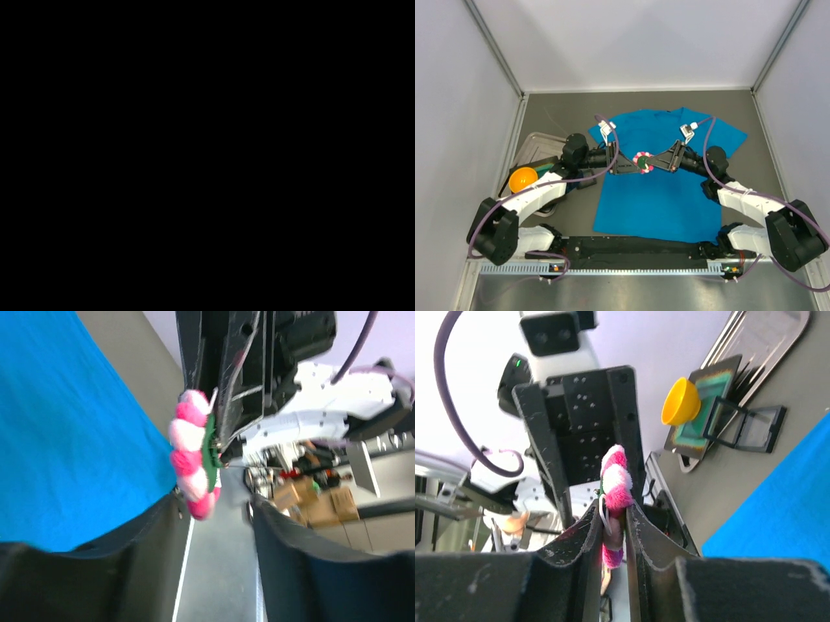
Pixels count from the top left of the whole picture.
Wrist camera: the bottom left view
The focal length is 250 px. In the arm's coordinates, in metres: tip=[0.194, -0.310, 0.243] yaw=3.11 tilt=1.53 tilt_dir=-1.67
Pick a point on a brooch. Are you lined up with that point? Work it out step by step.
Brooch: pixel (190, 463)
Going straight down, the gripper lands at: (23, 555)
Gap right in the image ≈ -0.043 m (measured parallel to the ground, though from here the point appears right of the landing spot)
Gap up in the image ≈ -0.007 m (measured parallel to the ground, though from here the point appears above the landing spot)
Image right, in the arm's axes = (cos(yaw), sin(yaw)) = (cos(3.11), sin(3.11)) = (-1.000, 0.032)
Image up, in the arm's axes = (-sin(yaw), cos(yaw)) = (-0.032, -1.000)
Move = gap right * image right + gap up * image up = -0.043 * (-1.000, 0.032) + (-0.007) * (-0.032, -1.000) = (0.043, 0.006) m
Goal = tip + move = (0.194, -0.310) + (0.043, 0.006) = (0.237, -0.304) m
Distance to move = sqrt(0.043^2 + 0.006^2) = 0.043 m
Lined up (within 0.02 m)? 0.043 >= 0.02, so no
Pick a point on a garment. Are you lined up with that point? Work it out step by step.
Garment: pixel (65, 422)
Going straight down, the gripper lands at: (23, 555)
Gap right in the image ≈ -0.019 m (measured parallel to the ground, though from here the point appears right of the landing spot)
Gap up in the image ≈ 0.168 m
Image right, in the arm's axes = (cos(yaw), sin(yaw)) = (cos(3.11), sin(3.11)) = (-1.000, 0.032)
Image up, in the arm's axes = (-sin(yaw), cos(yaw)) = (-0.032, -1.000)
Move = gap right * image right + gap up * image up = -0.019 * (-1.000, 0.032) + 0.168 * (-0.032, -1.000) = (0.014, -0.169) m
Goal = tip + move = (0.194, -0.310) + (0.014, -0.169) = (0.208, -0.479) m
Distance to move = sqrt(0.014^2 + (-0.169)^2) = 0.170 m
Lined up (within 0.02 m)? 0.170 >= 0.02, so no
